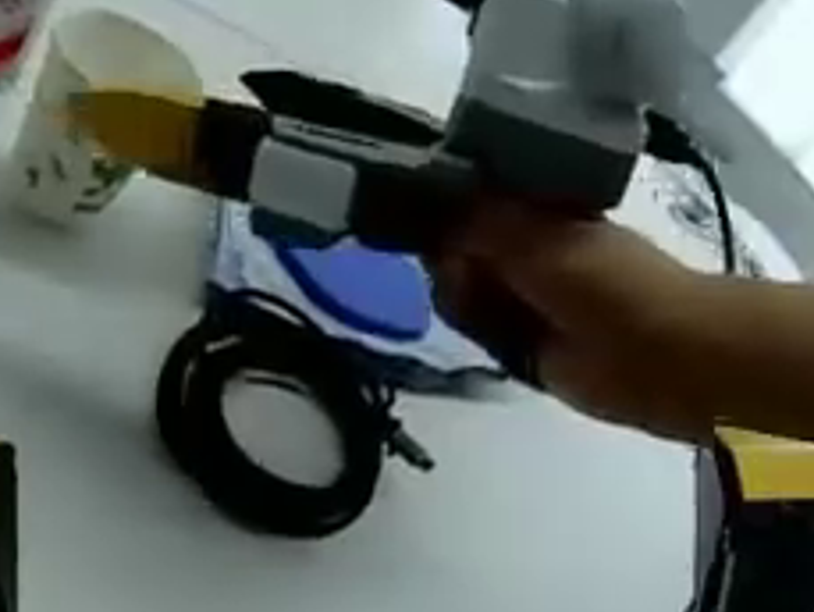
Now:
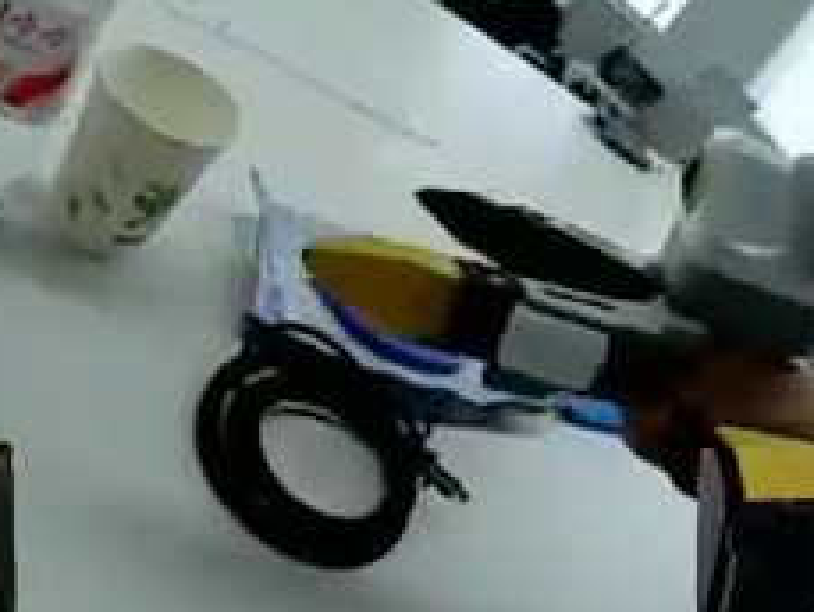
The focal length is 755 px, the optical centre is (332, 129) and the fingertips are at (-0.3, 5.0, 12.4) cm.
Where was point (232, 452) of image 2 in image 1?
[193, 421]
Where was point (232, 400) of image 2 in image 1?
[194, 369]
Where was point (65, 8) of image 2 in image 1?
out of view
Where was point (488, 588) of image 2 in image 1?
[456, 557]
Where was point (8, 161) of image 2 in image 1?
out of view
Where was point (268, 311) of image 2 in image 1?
[229, 277]
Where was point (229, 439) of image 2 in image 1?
[190, 408]
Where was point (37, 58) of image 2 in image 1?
out of view
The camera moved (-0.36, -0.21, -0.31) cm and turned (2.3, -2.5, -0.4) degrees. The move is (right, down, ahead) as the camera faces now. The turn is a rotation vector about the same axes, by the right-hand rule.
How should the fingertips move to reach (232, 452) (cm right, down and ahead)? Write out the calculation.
In image 1: (193, 421)
Lens distortion: too large to triangulate
Estimated depth ~ 27.4 cm
Right of the camera ~ -3.9 cm
Down from the camera ~ 12.6 cm
From the fingertips = (right, down, depth) - fingertips = (-3.9, 12.6, 27.4) - (-0.3, 5.0, 12.4) = (-3.6, 7.6, 15.0) cm
Is that point where the fingertips would close? no
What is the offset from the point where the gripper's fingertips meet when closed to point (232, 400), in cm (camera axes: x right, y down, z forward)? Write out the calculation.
In image 1: (194, 369)
Lens distortion: small
With the camera's turn undone = (194, 369) rotated by (-2.3, 2.5, 0.4) degrees = (224, 400)
Shift in x = 224 - 232 = -8 px, too small to triangulate
Estimated depth ~ 30.0 cm
Right of the camera ~ -4.2 cm
Down from the camera ~ 11.3 cm
From the fingertips = (right, down, depth) - fingertips = (-4.2, 11.3, 30.0) - (-0.3, 5.0, 12.4) = (-3.9, 6.3, 17.6) cm
Is that point where the fingertips would close? no
